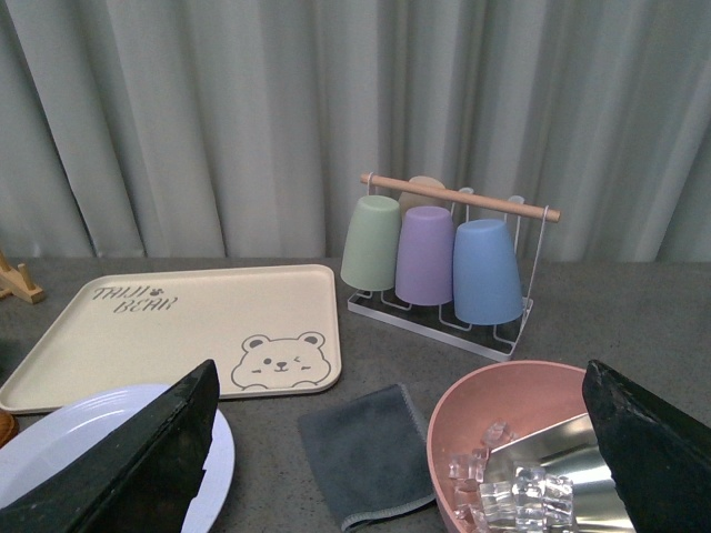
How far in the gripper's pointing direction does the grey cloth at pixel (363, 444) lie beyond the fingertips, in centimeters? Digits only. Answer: 21.0
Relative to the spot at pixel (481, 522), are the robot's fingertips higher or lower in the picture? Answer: higher
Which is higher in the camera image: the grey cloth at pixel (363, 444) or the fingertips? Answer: the fingertips
